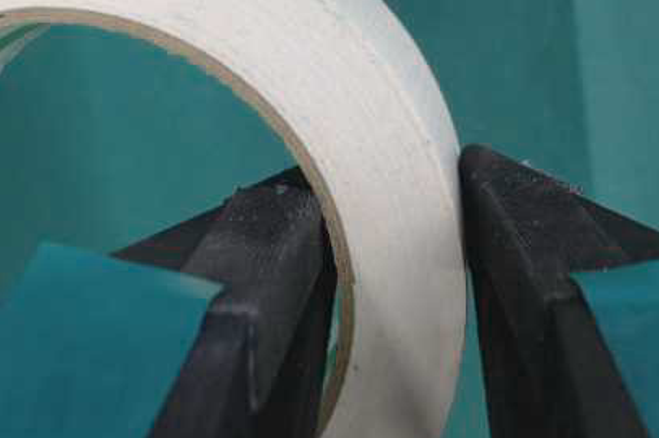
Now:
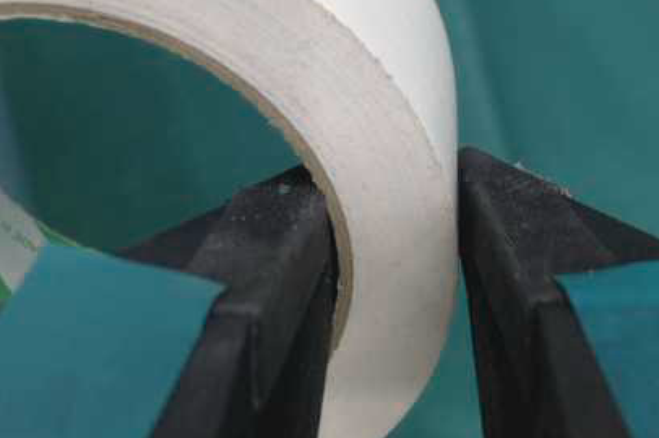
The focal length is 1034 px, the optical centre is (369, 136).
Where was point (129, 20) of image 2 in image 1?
moved
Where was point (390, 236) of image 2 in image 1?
moved
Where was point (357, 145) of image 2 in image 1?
moved
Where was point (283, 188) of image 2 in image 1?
on the gripper
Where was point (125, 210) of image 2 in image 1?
out of view
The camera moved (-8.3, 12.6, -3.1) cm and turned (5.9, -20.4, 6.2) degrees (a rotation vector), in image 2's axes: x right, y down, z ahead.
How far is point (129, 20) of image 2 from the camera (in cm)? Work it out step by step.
In image 1: it moved, so can't triangulate
Depth ≈ 12.1 cm
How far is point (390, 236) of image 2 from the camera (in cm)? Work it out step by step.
In image 1: it moved, so can't triangulate
Depth ≈ 13.6 cm
